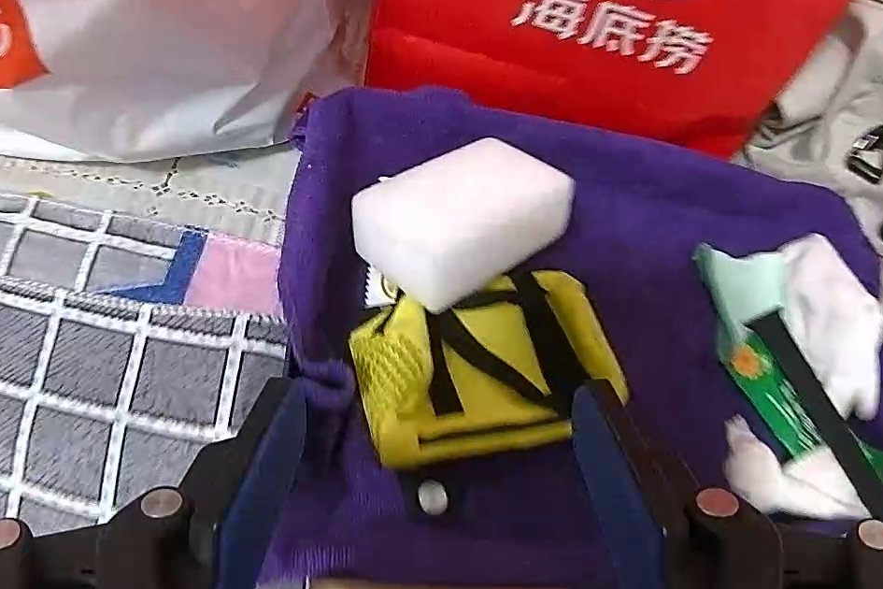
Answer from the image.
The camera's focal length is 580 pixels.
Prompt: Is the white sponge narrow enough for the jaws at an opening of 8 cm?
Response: Yep

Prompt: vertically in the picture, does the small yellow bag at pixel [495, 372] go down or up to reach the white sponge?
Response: Up

